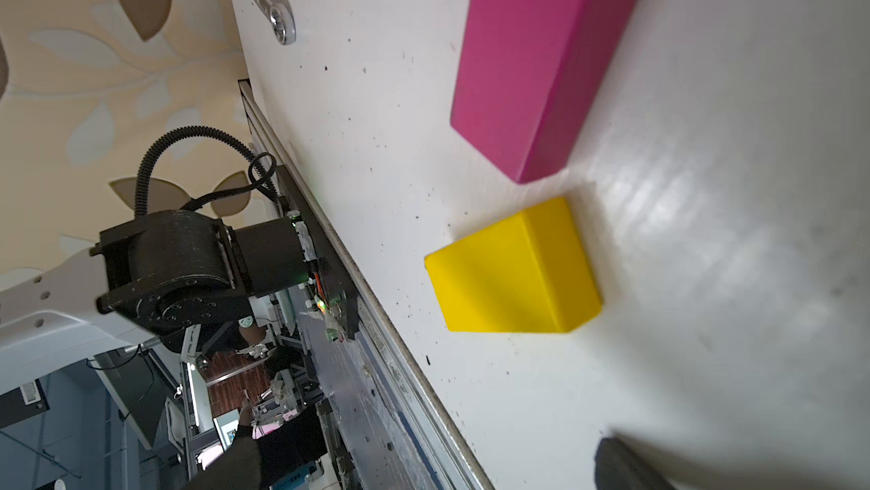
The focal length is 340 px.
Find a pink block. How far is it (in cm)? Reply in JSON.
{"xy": [547, 18], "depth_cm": 5.9}
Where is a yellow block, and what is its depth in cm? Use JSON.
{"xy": [513, 280], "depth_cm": 8.3}
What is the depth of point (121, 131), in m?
0.45
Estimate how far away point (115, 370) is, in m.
0.28
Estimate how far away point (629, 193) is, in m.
0.07
